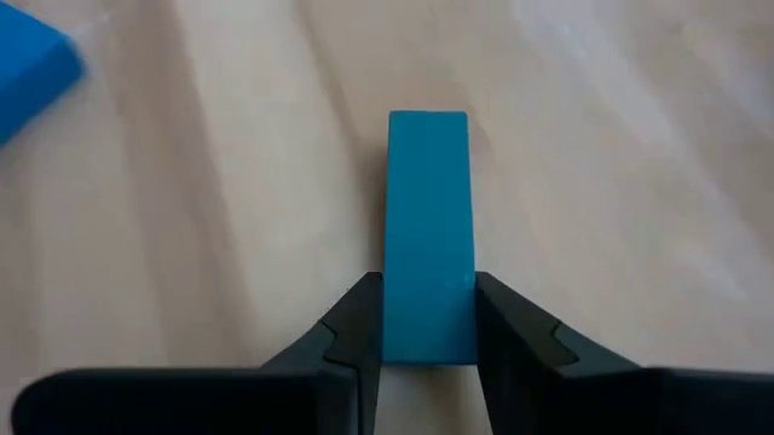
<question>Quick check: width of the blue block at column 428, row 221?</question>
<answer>0.9 inches</answer>
